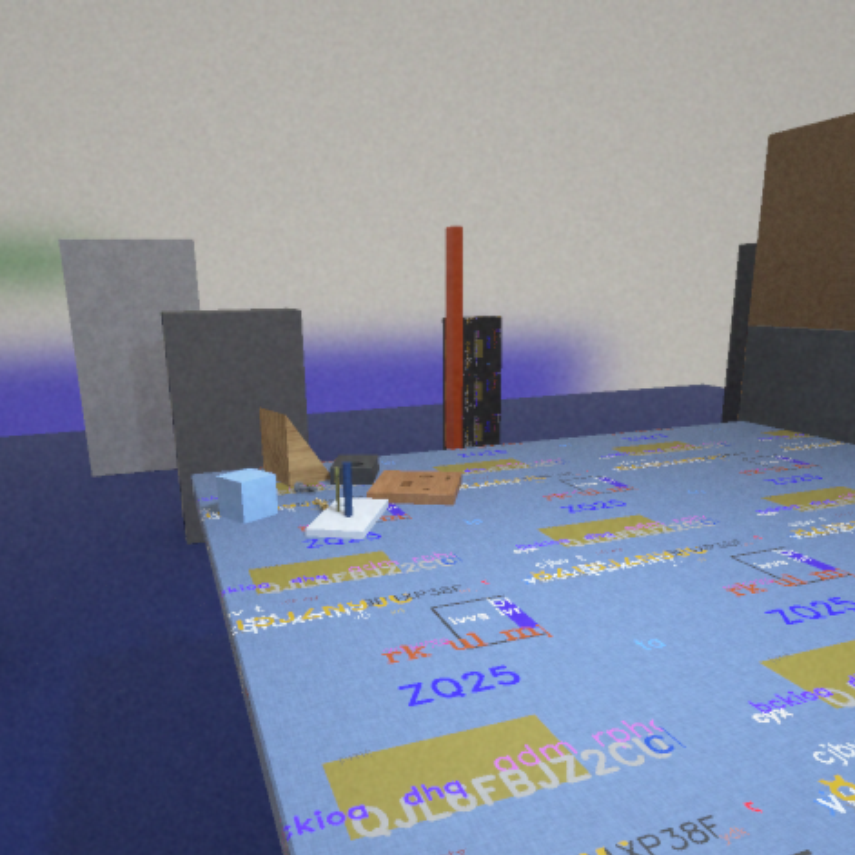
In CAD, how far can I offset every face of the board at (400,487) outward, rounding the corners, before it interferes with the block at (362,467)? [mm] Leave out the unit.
11
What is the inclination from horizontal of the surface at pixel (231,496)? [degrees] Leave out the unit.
90
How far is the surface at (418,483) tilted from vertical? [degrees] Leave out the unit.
89
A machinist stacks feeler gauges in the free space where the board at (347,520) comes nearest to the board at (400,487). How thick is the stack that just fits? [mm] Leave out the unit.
12
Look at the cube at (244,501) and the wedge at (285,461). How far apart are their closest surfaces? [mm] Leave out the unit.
96
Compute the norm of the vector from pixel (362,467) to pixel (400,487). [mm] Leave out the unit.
89
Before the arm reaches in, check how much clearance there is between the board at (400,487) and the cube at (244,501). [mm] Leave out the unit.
115
